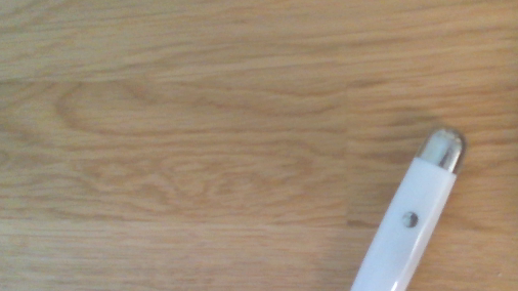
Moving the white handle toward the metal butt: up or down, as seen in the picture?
Up
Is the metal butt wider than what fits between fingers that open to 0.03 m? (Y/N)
N
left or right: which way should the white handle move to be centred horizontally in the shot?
Left
